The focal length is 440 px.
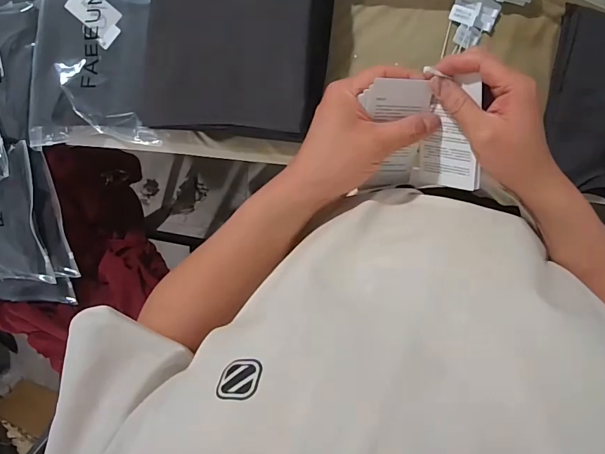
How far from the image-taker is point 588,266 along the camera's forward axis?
1.053 feet

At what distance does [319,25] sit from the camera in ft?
1.887

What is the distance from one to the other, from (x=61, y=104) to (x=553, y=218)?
0.745 meters

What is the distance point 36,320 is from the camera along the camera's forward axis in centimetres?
83.4

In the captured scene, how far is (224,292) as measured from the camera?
1.249 ft

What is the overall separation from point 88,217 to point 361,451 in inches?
32.30

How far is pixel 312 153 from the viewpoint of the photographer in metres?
0.348

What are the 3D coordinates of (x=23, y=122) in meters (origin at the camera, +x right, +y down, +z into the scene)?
(-0.526, -0.181, 0.669)

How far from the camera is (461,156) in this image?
0.352 metres

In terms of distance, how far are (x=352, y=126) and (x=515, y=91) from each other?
13.2 centimetres

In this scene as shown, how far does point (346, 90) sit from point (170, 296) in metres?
0.246

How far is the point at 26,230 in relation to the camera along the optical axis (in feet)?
2.386

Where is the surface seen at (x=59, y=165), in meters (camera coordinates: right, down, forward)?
(-0.491, -0.113, 0.766)

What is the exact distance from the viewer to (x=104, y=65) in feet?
2.102

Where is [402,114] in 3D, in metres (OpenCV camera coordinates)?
(0.080, -0.092, 0.340)

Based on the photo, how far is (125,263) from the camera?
2.800 feet

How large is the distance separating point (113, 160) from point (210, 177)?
0.618m
